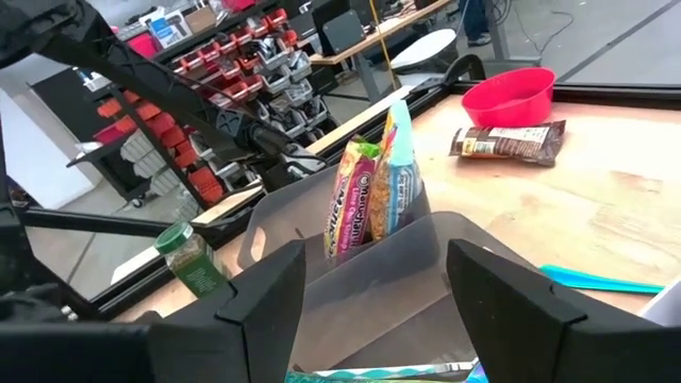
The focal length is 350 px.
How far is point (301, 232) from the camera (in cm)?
46.4
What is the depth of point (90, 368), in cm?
3.6
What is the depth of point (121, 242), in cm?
327.9
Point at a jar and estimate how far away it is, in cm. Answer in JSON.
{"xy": [193, 262], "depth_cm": 40.3}
